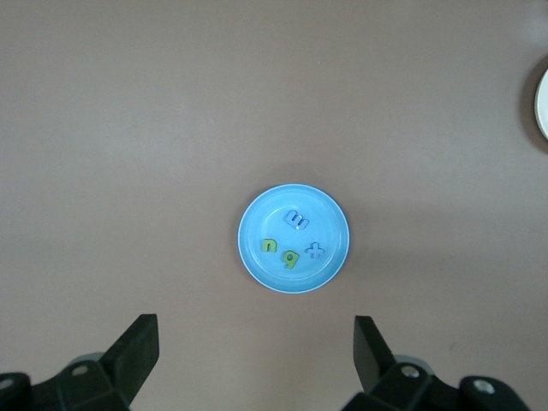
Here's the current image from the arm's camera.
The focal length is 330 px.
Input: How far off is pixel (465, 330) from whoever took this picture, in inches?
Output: Pixel (465, 330) has a depth from the camera of 25.5 inches.
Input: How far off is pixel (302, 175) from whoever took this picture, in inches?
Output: Pixel (302, 175) has a depth from the camera of 24.0 inches.
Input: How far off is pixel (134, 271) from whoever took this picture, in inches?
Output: Pixel (134, 271) has a depth from the camera of 24.5 inches.
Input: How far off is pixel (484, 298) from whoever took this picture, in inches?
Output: Pixel (484, 298) has a depth from the camera of 25.2 inches.
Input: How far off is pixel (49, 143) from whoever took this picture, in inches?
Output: Pixel (49, 143) has a depth from the camera of 23.4 inches.
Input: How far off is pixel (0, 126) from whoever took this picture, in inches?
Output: Pixel (0, 126) has a depth from the camera of 23.2 inches.
